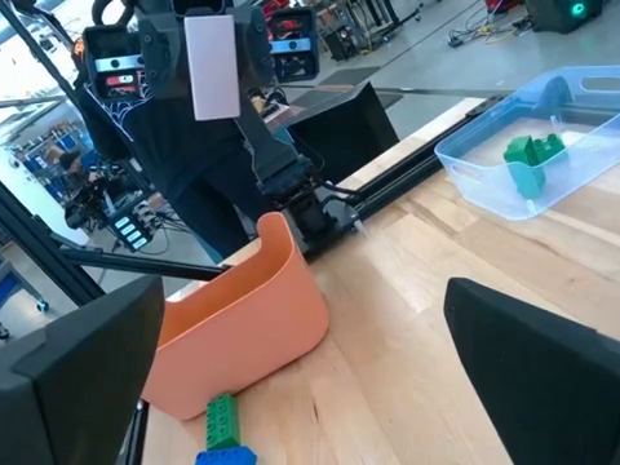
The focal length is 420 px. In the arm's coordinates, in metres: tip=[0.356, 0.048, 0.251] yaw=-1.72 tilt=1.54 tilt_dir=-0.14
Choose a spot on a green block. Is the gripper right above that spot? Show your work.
Green block: pixel (221, 411)
Spot straight below the gripper: below the image
Gap right in the image ≈ -0.220 m
Gap up in the image ≈ 0.257 m
Image right, in the arm's axes = (cos(yaw), sin(yaw)) = (cos(-1.72), sin(-1.72)) = (-0.149, -0.989)
Image up, in the arm's axes = (-sin(yaw), cos(yaw)) = (0.989, -0.149)
Move = gap right × image right + gap up × image up = -0.220 × (-0.149, -0.989) + 0.257 × (0.989, -0.149) = (0.287, 0.179) m
Target = tip + move = (0.356, 0.048) + (0.287, 0.179) = (0.643, 0.227) m
Distance to move = √(0.287² + 0.179²) = 0.338 m
Lined up (within 0.02 m)? 0.338 ≥ 0.02, so no
